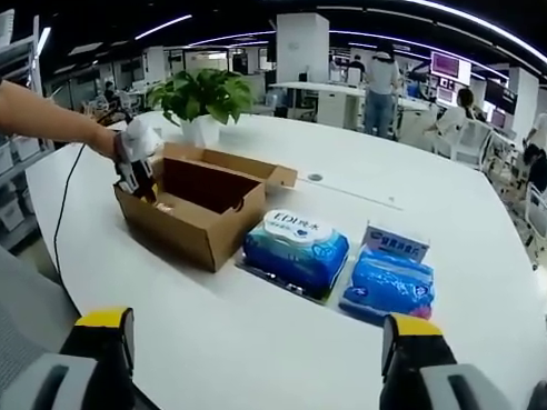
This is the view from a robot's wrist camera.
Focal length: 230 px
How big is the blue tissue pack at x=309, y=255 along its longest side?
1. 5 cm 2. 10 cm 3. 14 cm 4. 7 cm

3

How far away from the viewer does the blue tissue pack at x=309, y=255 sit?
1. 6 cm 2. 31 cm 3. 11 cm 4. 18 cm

2

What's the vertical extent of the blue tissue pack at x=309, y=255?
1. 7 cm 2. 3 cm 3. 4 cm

1

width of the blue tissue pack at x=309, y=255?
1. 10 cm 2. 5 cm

1

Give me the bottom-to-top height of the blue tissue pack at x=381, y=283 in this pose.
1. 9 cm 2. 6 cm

2

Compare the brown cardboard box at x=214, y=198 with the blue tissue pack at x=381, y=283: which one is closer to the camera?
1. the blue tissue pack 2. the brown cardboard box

1

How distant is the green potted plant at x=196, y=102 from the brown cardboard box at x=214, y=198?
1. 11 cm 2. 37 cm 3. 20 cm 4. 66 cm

2

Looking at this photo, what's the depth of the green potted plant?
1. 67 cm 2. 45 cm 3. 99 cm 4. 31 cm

1

